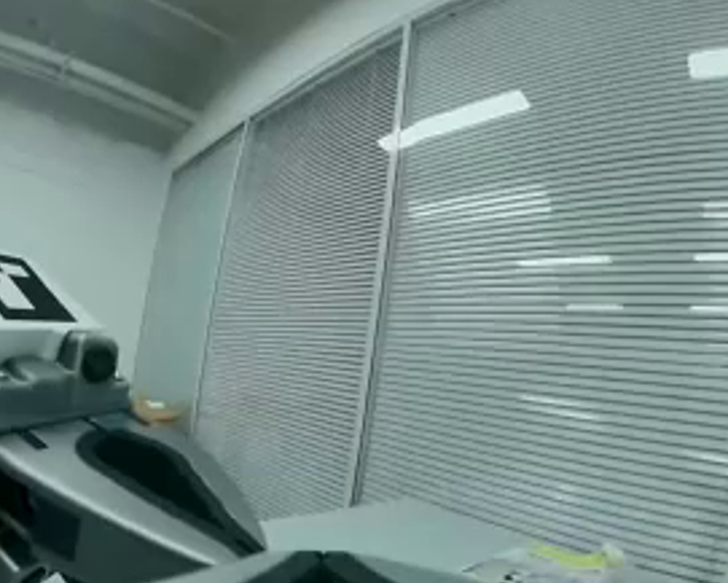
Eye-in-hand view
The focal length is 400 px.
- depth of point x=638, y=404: 2.5 feet.
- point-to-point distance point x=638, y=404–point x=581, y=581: 1.3 feet.
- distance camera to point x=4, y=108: 7.7 feet.
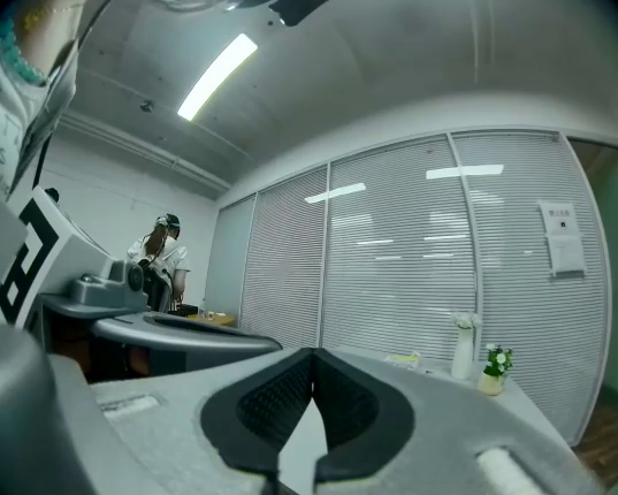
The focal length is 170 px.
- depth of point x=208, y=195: 10.2 feet.
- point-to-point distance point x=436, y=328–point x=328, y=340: 2.7 feet.
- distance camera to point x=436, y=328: 2.9 feet.
